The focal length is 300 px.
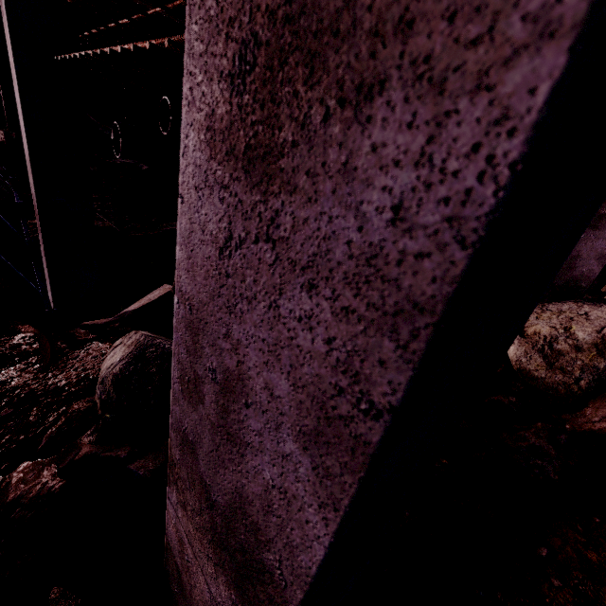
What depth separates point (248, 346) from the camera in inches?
21.0

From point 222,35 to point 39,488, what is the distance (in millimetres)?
2141

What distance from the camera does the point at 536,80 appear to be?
0.67 feet

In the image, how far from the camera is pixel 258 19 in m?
0.39

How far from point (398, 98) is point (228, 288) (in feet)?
1.29

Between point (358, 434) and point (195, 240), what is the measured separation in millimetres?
483

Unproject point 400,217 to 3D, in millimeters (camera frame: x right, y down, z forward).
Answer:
(93, -82, 291)

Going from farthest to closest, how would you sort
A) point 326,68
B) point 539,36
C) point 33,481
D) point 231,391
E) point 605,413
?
point 605,413
point 33,481
point 231,391
point 326,68
point 539,36

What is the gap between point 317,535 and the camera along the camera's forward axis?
0.47 m

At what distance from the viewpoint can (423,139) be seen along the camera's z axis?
26 cm

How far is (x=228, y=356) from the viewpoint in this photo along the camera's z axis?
596 millimetres

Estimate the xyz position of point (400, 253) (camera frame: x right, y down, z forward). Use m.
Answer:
(0.10, -0.05, 0.30)

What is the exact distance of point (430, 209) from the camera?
0.27 m

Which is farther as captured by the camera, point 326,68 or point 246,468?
point 246,468

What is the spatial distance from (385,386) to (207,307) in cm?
42

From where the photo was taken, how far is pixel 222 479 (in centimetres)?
71

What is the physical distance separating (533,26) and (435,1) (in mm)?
84

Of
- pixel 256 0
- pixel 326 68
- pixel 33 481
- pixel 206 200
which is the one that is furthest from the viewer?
pixel 33 481

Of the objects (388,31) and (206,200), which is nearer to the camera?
(388,31)

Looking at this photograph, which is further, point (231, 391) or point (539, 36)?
point (231, 391)

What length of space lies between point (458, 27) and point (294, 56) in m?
0.20

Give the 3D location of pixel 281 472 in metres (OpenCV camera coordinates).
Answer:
(-0.04, 0.29, 0.52)

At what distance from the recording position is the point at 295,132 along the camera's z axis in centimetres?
37
